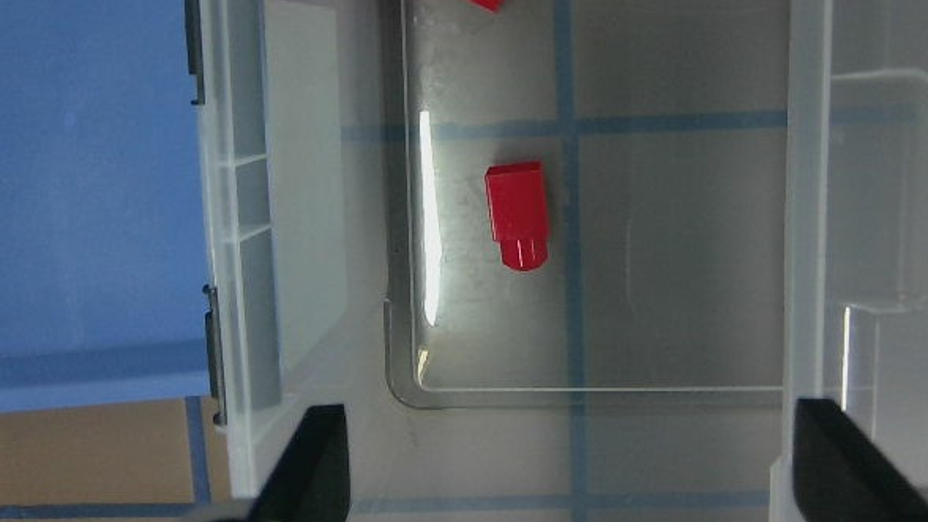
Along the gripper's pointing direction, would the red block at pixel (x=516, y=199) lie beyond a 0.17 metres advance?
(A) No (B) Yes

B

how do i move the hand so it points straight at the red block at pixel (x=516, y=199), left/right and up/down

0.010 metres left and 0.006 metres up.

